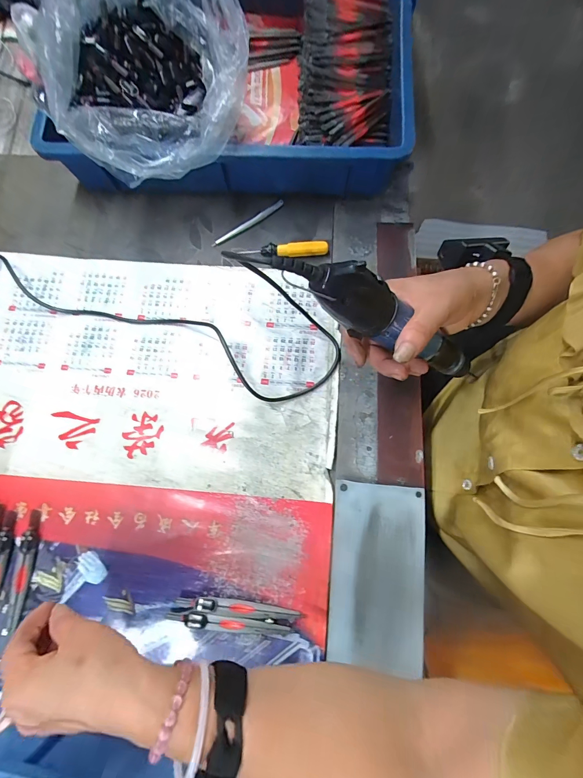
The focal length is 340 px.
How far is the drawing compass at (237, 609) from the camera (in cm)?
34.1
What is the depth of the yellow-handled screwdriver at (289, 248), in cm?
42.1
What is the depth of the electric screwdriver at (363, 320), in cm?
27.7
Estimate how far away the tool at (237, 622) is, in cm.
34.0
